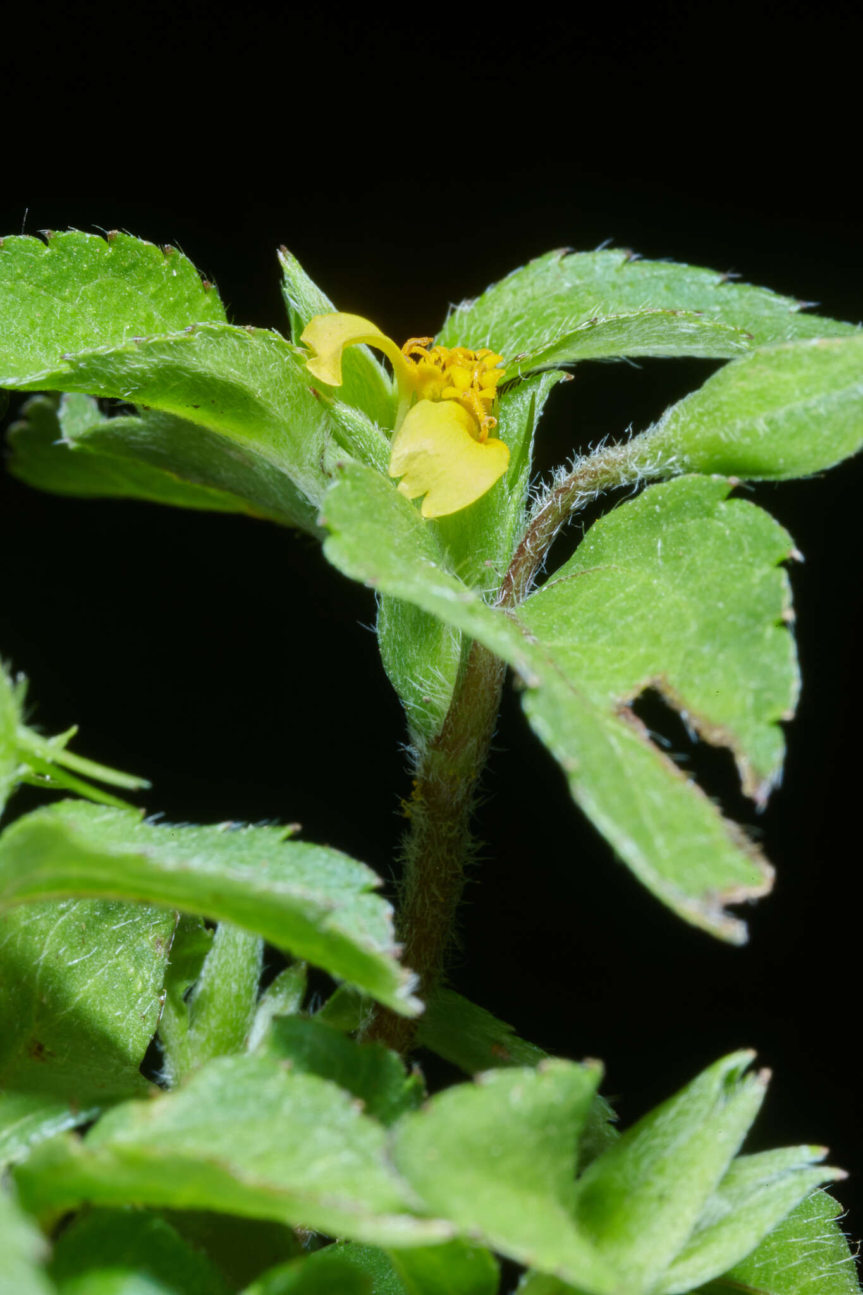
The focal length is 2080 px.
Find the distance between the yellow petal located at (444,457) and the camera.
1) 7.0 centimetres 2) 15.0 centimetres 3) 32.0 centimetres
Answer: 1) 7.0 centimetres
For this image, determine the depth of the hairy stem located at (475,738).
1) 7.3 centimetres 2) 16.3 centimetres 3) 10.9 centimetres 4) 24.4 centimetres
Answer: 1) 7.3 centimetres
